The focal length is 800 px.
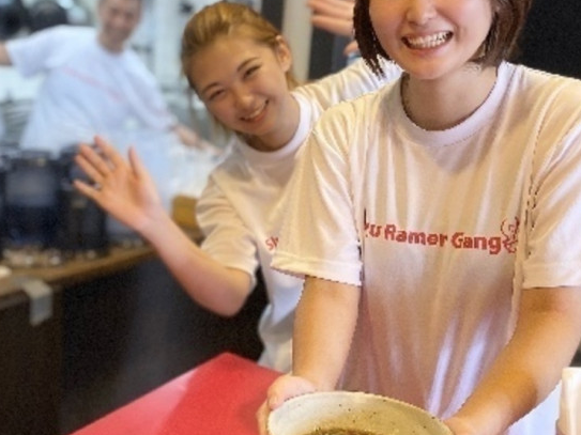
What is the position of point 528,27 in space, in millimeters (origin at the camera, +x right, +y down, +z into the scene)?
(623, -500, 2101)

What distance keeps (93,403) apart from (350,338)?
1.13 m

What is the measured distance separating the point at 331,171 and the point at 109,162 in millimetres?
618

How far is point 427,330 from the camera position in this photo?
1.07 metres

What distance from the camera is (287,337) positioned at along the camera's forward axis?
1545 millimetres

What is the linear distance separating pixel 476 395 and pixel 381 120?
373mm

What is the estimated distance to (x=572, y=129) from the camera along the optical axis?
0.94 meters

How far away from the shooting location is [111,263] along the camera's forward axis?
1.88m

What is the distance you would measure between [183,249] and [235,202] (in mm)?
154

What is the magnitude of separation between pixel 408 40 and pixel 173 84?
126 inches

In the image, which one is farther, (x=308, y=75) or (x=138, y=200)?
(x=308, y=75)

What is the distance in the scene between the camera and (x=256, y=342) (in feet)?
7.48

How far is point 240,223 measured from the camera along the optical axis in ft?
5.04

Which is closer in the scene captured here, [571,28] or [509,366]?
[509,366]

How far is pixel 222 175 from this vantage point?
1.59m

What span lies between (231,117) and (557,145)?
659mm

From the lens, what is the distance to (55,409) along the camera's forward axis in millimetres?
1788

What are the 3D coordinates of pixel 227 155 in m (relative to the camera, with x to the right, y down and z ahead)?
(-0.13, -0.12, 1.60)

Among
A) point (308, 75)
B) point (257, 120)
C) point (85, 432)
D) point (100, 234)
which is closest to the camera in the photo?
point (85, 432)

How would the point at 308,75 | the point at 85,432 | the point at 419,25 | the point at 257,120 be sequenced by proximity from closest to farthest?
the point at 419,25 < the point at 85,432 < the point at 257,120 < the point at 308,75

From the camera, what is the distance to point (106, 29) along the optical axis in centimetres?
275

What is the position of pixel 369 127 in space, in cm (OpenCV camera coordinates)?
(10, -12, 105)
